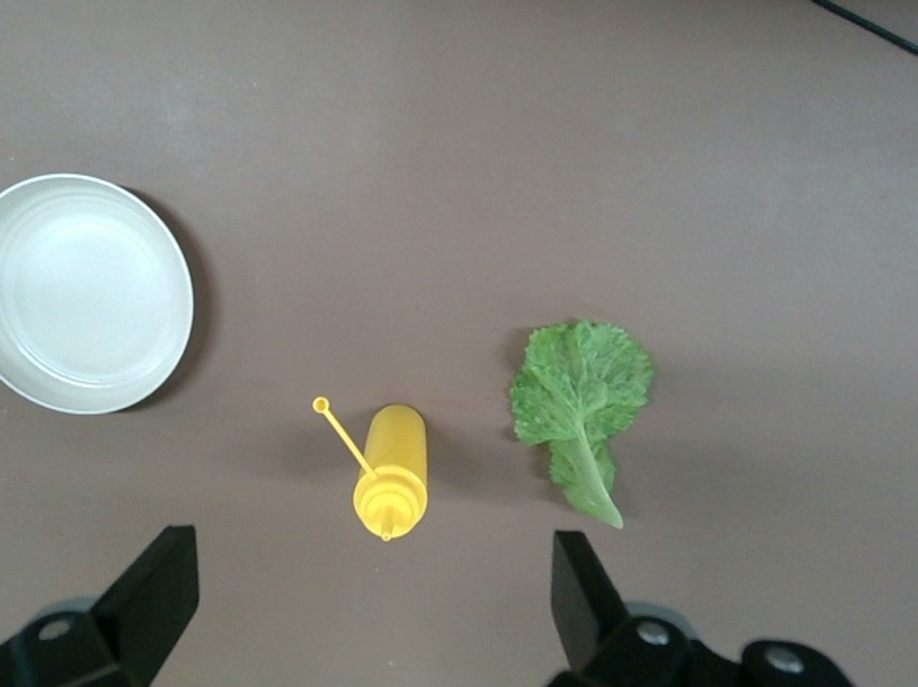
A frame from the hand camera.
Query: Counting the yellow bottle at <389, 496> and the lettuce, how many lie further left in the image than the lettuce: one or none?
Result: one
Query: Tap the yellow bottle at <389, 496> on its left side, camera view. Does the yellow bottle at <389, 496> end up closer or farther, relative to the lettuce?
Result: closer
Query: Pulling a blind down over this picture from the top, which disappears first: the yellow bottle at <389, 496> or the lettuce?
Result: the lettuce
